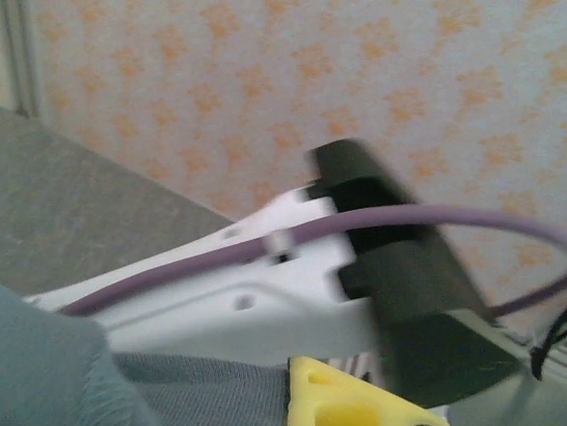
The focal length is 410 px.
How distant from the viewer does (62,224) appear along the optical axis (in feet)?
1.942

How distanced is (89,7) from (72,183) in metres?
0.272

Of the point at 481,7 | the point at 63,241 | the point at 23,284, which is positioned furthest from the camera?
the point at 63,241

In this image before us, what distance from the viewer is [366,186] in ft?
0.548

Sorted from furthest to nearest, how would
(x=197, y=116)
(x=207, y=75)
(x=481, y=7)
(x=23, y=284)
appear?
(x=197, y=116) → (x=207, y=75) → (x=23, y=284) → (x=481, y=7)

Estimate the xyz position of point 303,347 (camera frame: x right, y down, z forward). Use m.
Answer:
(0.007, 0.049, 0.148)

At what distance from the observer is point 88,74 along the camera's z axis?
705 mm

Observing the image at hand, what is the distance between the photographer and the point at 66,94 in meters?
0.746

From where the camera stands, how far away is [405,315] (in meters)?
0.126

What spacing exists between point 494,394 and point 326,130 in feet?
1.559

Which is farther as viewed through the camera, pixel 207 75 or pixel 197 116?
pixel 197 116

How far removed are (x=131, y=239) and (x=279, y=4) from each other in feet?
1.281

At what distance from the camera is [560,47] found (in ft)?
1.533

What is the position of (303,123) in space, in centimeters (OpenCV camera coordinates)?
(3.1, -13.6, 62.5)

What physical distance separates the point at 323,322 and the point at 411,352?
0.100 feet

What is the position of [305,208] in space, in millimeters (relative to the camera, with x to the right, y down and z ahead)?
(9, -2, 167)

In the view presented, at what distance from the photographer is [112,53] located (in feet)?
2.182

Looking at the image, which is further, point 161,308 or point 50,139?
point 50,139

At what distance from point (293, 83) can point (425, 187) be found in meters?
0.250

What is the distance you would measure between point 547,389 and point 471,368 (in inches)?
25.87

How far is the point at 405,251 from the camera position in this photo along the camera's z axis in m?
0.144

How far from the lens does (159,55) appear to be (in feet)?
2.101

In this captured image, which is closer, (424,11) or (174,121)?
(424,11)
